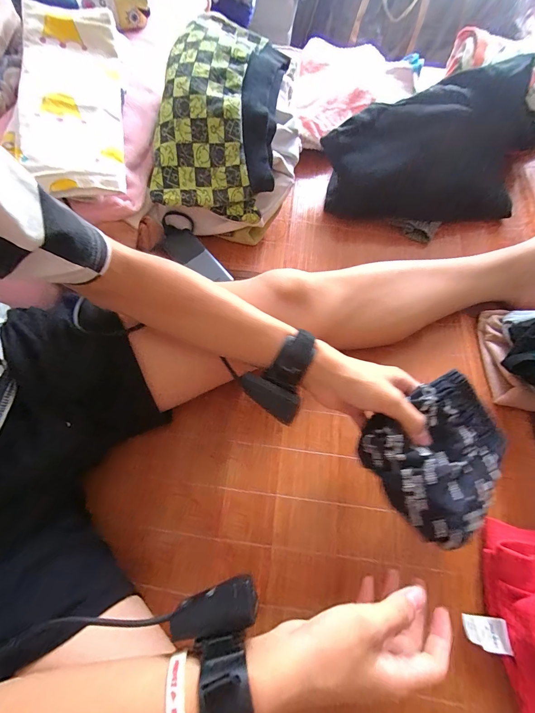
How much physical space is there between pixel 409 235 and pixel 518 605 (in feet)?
1.854

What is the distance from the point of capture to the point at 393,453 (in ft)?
1.035

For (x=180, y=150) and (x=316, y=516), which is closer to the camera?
(x=316, y=516)

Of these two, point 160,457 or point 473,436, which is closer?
point 473,436

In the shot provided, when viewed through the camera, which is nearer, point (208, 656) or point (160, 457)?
point (208, 656)

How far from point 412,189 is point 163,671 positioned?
75.4cm

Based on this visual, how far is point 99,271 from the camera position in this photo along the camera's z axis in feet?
0.954

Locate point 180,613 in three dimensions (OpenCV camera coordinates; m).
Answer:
(-0.071, 0.211, 0.255)

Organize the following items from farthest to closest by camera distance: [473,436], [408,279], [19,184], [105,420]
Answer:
[408,279], [105,420], [473,436], [19,184]

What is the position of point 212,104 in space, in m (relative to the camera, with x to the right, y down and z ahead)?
(-0.080, -0.368, 0.455)

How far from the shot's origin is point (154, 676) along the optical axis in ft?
0.775

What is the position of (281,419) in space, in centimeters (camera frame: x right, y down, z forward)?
(1.5, 6.8, 33.8)

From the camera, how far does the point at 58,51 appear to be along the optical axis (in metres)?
0.462

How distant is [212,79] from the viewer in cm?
46.0

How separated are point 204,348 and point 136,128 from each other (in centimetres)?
43.1

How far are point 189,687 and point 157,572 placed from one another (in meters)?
0.178

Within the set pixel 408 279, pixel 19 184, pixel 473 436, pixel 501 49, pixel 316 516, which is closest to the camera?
pixel 19 184

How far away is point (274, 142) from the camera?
51.6 centimetres

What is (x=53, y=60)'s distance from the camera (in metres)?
0.457

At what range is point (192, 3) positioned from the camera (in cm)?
71.3

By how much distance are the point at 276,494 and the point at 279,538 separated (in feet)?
0.164

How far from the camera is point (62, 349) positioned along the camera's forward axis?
0.362m

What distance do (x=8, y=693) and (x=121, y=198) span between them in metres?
0.539
